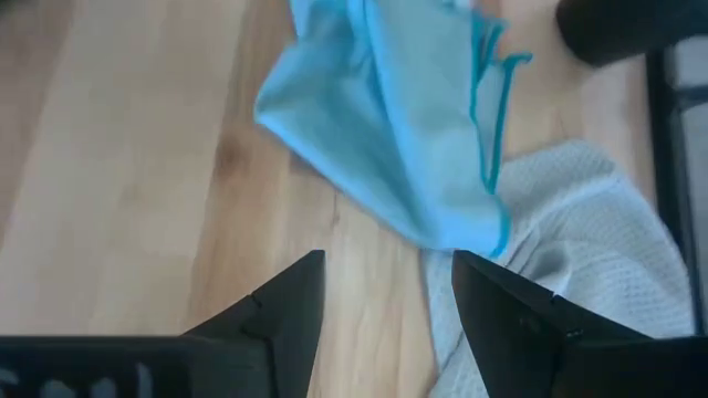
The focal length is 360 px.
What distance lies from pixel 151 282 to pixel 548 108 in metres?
0.333

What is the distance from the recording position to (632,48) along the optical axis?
0.306 meters

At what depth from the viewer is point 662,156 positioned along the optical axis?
353mm

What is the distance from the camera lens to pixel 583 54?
1.095 ft

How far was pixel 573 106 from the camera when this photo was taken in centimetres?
33.0

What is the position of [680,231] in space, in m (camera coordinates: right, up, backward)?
(0.303, -0.028, -0.330)

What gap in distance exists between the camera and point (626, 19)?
0.286 m

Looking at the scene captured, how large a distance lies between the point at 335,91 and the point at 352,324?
0.151 metres

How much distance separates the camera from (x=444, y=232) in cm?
23.2

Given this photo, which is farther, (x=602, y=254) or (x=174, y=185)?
(x=602, y=254)

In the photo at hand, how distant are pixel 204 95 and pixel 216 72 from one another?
17mm

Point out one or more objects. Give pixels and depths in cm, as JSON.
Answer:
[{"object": "blue towel", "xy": [387, 133], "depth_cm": 24.1}]

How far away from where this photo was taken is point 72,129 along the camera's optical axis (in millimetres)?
189

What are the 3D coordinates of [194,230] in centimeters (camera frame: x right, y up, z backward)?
(-9.1, -1.7, -20.2)

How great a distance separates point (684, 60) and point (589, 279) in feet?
0.924

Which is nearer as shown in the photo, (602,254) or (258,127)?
(258,127)

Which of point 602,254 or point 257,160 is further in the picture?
point 602,254

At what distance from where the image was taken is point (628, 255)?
29.6 centimetres
